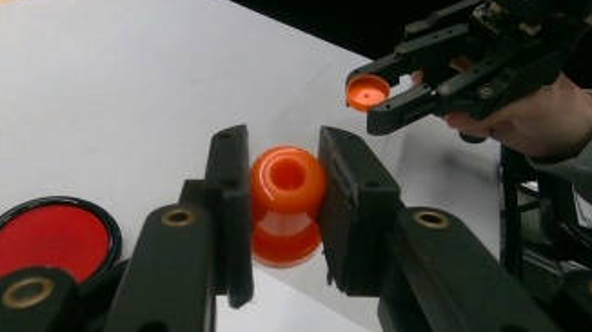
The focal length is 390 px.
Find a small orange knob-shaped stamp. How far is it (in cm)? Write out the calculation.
Location: (286, 171)
Endpoints: (287, 147), (287, 265)
Span in the image = 265 − 147 = 118 px
True span ≈ 3.1 cm
Depth = focal length × true span ÷ span in the image = 390 × 3.1 ÷ 118 = 10.2 cm
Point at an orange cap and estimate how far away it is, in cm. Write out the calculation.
Location: (367, 86)
Endpoints: (347, 93), (389, 93)
Span in the image = 389 − 347 = 42 px
True span ≈ 2.6 cm
Depth = focal length × true span ÷ span in the image = 390 × 2.6 ÷ 42 = 24.1 cm
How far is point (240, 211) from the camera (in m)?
0.080
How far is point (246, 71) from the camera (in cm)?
39.4
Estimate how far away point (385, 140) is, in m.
0.363
